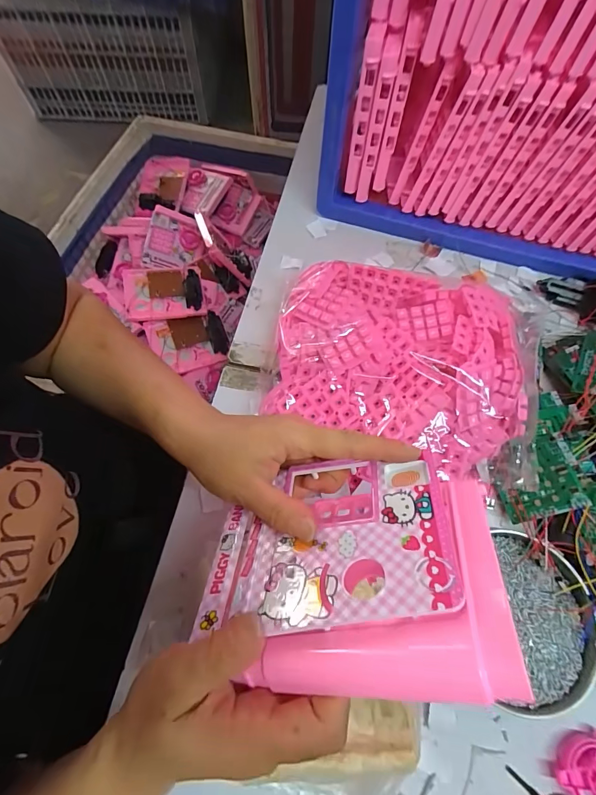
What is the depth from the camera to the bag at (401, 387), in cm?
38.1
